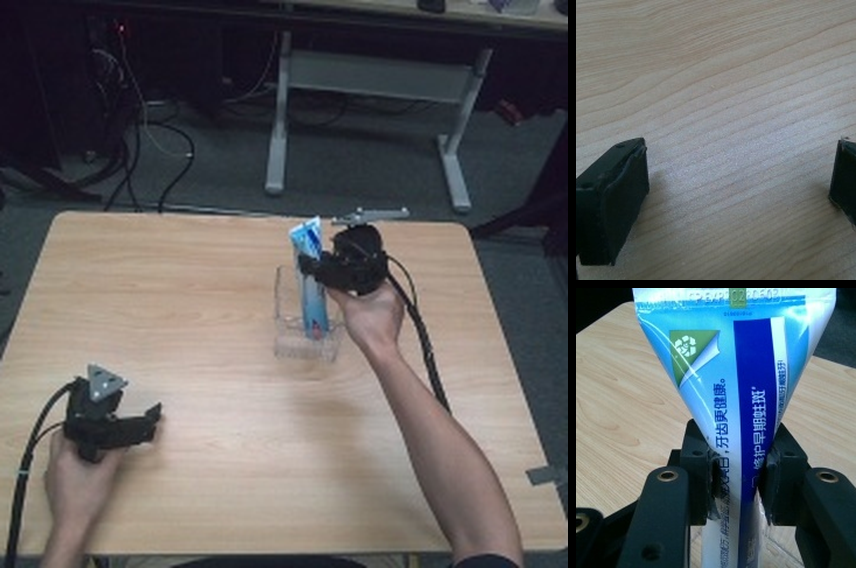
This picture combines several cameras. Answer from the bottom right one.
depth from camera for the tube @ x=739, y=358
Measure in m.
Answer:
0.073 metres.
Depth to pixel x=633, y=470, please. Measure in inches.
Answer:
11.0 inches.
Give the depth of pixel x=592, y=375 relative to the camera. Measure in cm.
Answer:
39.0 centimetres.
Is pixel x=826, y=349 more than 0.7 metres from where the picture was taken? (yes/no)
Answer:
Yes.
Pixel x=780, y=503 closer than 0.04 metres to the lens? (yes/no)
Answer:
No.
